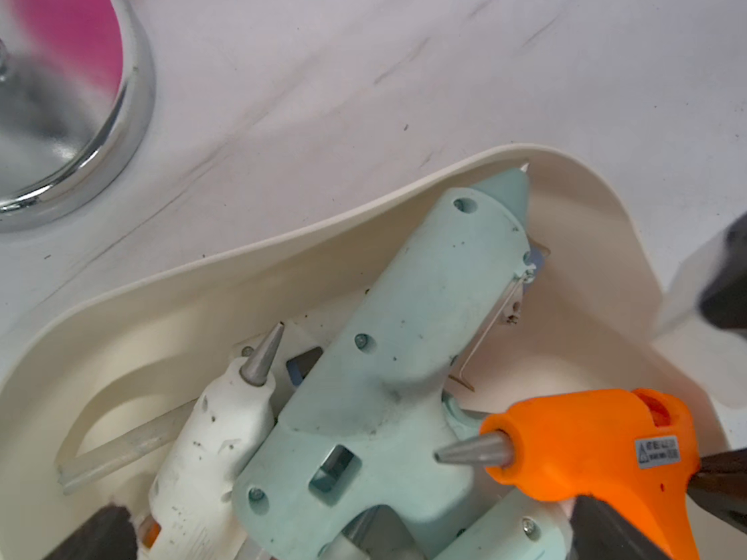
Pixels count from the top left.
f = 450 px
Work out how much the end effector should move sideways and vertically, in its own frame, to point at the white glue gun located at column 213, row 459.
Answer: left: 4.7cm / down: 4.5cm
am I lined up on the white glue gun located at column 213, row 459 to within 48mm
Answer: no
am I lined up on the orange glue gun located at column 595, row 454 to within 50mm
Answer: no
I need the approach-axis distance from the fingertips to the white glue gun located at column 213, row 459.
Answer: 5.4cm
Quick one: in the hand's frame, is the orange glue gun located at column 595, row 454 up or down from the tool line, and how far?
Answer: down: 2.2cm
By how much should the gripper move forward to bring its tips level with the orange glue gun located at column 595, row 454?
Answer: 3.6cm
